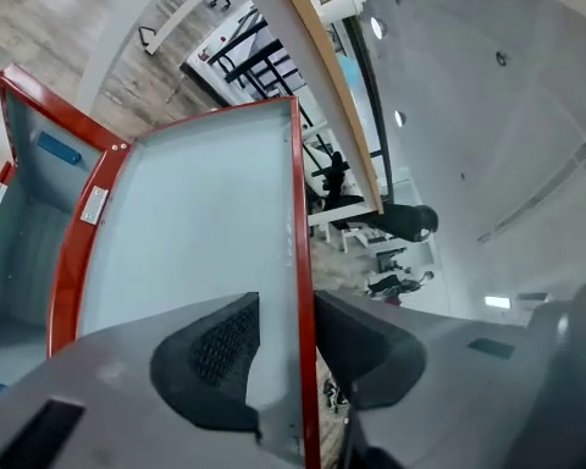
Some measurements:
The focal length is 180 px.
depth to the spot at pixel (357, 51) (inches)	31
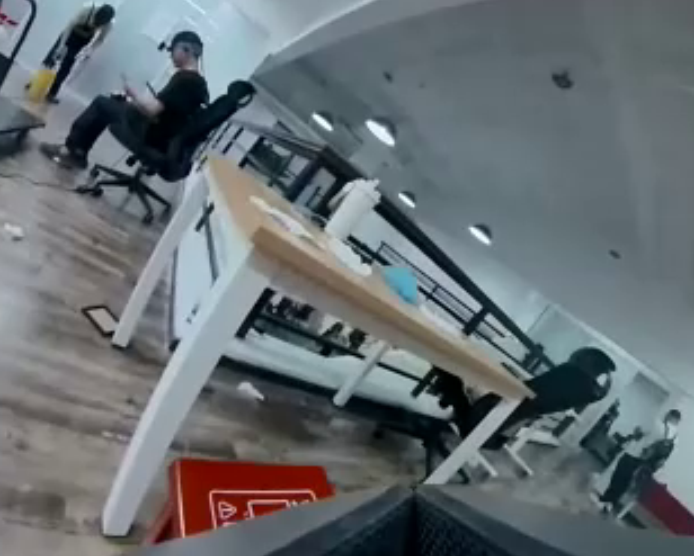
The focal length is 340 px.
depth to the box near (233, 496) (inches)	12
